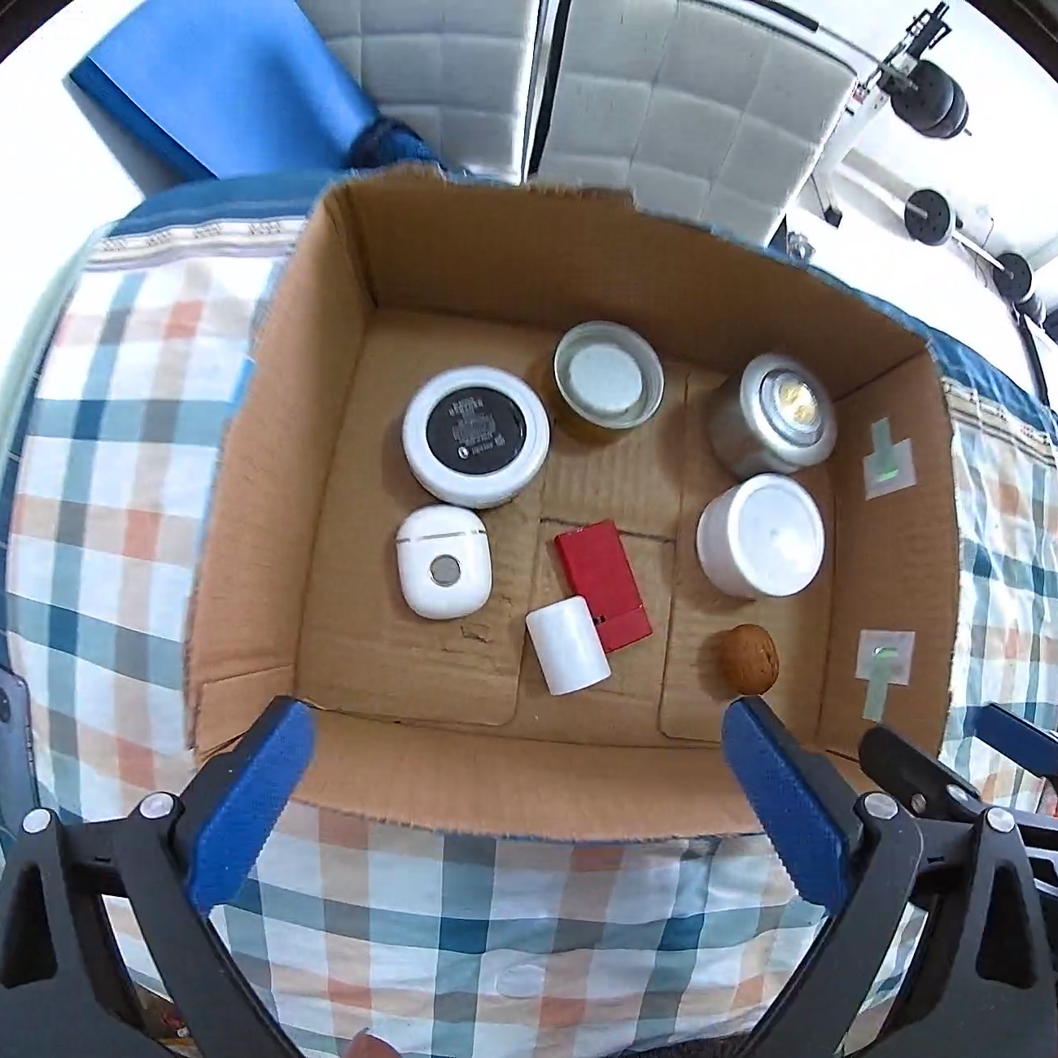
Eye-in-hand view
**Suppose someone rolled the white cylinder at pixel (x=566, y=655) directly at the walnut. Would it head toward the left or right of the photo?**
right

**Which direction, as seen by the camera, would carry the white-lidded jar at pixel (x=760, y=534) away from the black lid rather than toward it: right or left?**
right

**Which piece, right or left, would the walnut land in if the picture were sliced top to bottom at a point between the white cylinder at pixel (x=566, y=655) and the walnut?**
right

